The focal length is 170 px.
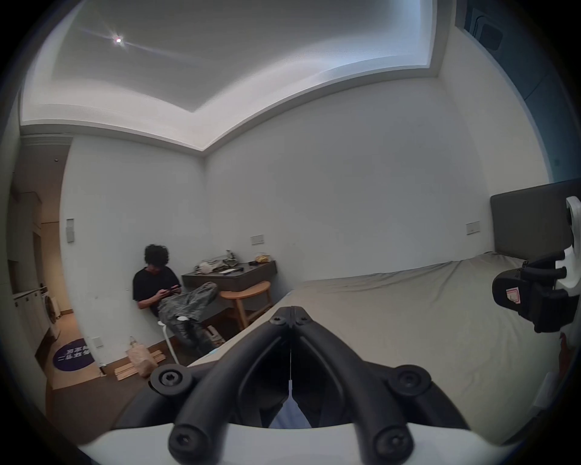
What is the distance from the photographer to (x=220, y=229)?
214.8cm

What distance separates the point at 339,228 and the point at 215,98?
6.585 ft

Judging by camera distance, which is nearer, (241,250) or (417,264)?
(417,264)

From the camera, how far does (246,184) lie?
190.9cm

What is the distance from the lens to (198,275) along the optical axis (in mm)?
1564

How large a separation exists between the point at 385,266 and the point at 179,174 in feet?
8.36

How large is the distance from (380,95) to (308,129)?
851 millimetres

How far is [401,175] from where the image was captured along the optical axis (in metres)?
1.22

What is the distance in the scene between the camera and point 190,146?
186.9cm

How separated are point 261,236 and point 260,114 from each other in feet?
4.54

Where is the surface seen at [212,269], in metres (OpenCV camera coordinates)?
(-0.807, 0.376, 1.634)

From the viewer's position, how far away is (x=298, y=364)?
0.258 ft

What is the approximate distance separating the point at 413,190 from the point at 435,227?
372mm

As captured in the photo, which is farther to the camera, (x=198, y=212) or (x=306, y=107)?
(x=198, y=212)

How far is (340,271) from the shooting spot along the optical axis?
152.7cm

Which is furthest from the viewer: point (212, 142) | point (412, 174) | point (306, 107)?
point (212, 142)

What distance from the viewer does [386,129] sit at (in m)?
1.22

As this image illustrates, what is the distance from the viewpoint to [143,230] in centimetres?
136.2

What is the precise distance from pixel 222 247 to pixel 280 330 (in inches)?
89.35

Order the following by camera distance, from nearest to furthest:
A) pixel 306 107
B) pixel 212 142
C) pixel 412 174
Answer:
pixel 412 174 < pixel 306 107 < pixel 212 142

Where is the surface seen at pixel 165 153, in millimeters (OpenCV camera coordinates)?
(-1594, -1013, 1645)

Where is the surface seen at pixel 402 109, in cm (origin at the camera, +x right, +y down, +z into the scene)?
(105.0, -116.4, 111.5)
